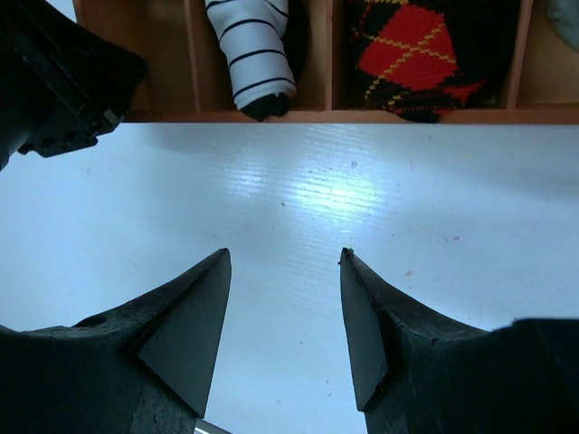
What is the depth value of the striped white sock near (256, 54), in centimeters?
18.1

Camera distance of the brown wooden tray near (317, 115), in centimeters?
18.7

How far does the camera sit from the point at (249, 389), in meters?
0.355

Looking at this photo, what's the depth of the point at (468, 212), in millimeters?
219

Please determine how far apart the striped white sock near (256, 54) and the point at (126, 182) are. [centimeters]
20.1

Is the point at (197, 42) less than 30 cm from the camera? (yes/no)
Yes.

